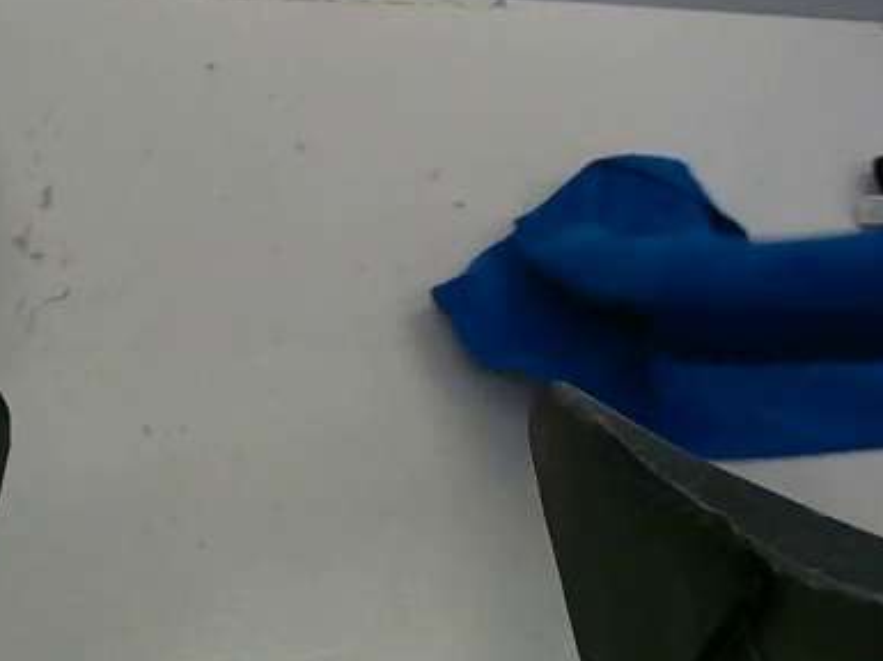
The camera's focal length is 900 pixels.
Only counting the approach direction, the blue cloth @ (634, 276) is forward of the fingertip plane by 18.6 centimeters.
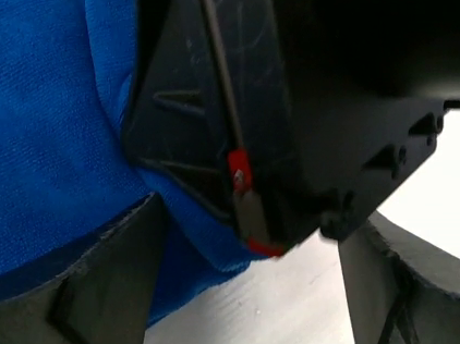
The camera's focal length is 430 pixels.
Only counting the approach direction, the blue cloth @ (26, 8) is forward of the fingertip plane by 5.4 centimeters.
